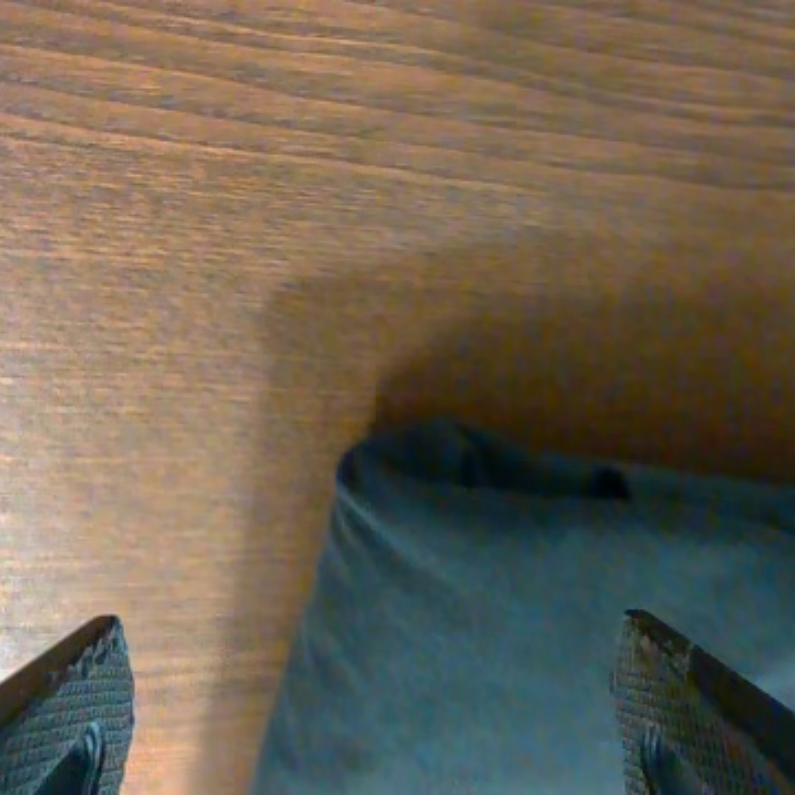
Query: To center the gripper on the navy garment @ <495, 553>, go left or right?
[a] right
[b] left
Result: a
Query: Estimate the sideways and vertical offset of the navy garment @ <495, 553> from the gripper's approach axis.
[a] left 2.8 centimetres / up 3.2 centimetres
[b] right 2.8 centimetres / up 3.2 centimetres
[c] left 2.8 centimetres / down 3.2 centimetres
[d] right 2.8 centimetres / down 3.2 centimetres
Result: d
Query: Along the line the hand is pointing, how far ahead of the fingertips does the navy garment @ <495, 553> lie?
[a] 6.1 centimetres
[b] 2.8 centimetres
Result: a
